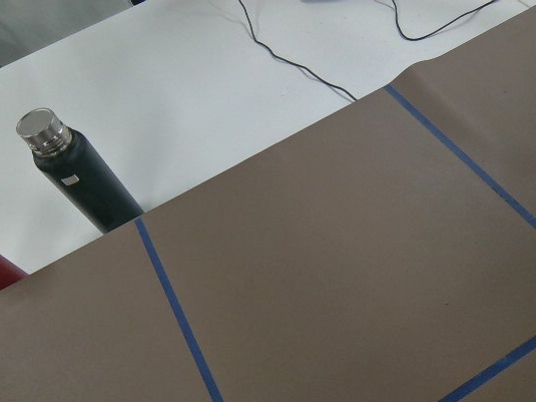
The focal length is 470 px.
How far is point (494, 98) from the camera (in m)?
0.643
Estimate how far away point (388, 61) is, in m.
0.870
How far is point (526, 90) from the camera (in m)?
0.642
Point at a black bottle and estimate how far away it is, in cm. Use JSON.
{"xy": [65, 155], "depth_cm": 57.2}
